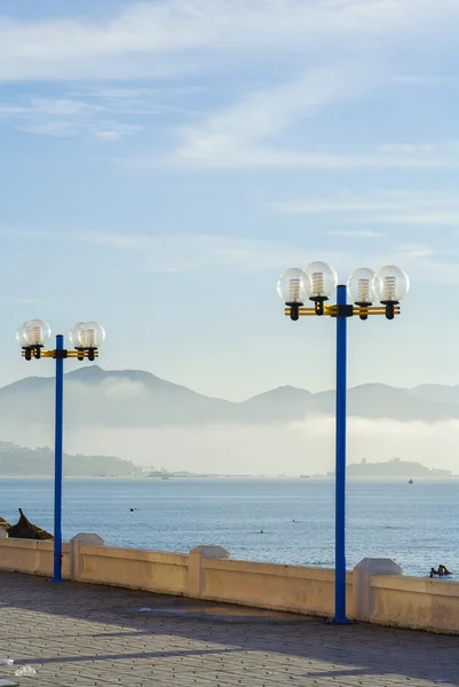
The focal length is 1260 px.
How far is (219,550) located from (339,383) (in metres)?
3.44

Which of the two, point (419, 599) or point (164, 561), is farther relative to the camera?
point (164, 561)

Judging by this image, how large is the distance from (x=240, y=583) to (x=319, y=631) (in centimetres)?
259

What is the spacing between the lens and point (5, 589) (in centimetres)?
1831

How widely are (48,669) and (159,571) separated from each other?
645 centimetres

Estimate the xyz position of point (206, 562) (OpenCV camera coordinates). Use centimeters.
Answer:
(-30, 292, 1681)

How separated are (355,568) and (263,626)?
4.32 feet

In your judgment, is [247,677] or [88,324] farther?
[88,324]

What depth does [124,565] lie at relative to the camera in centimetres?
1844

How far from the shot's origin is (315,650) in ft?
40.9

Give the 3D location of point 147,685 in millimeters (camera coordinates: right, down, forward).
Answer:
(-689, 2855, 10547)

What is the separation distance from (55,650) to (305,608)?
393cm

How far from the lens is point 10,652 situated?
12281 millimetres

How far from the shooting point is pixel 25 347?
19.3m

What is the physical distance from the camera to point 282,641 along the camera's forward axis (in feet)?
43.0

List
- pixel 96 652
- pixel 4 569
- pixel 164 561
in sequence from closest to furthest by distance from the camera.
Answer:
pixel 96 652 < pixel 164 561 < pixel 4 569

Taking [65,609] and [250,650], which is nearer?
[250,650]

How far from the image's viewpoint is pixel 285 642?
13.0m

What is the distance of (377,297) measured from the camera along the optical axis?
14875 millimetres

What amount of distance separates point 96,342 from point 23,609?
4.77 meters

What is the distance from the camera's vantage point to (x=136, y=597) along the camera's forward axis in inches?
681

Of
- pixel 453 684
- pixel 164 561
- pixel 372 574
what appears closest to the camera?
pixel 453 684

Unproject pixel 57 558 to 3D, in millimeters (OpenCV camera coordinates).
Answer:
(-2631, 3289, 19344)
